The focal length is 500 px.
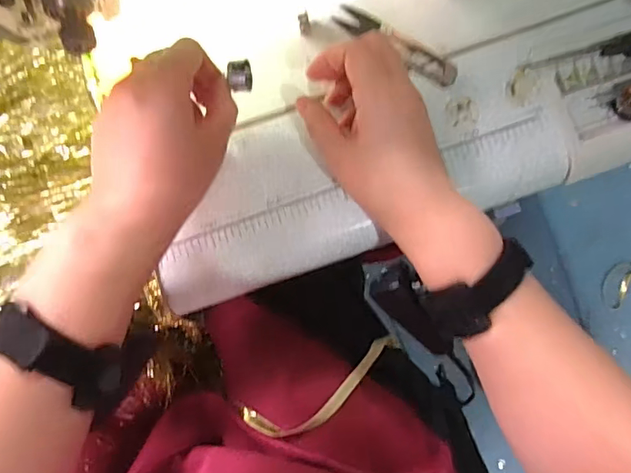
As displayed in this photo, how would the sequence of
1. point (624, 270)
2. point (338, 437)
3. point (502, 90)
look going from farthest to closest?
point (624, 270)
point (338, 437)
point (502, 90)

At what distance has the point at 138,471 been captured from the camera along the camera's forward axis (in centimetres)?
45.1

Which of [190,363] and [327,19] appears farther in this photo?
[190,363]

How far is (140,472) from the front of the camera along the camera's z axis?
0.451 metres

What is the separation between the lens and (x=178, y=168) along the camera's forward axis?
0.952 feet

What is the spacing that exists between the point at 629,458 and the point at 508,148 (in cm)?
21.1

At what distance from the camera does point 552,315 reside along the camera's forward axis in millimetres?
307

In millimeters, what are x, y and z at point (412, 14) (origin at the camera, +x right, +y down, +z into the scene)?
(74, -170, 384)

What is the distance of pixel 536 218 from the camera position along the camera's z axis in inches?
40.20

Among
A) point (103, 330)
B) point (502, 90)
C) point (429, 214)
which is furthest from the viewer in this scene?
point (502, 90)

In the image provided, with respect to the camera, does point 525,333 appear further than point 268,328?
No

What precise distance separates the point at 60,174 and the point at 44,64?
8.5cm

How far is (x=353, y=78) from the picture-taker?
1.020 ft

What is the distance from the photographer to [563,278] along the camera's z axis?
1033 millimetres

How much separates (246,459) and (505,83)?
370mm

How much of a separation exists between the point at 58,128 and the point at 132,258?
0.161m

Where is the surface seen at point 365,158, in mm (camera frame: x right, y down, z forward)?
(31, -48, 308)

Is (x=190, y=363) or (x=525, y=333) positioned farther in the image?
(x=190, y=363)

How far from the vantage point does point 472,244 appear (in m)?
0.305

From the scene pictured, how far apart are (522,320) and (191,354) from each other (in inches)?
13.84

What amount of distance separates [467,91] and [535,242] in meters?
0.751

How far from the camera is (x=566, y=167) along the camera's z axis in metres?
0.367

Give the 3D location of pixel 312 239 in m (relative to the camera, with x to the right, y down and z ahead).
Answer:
(-0.002, 0.002, 0.365)
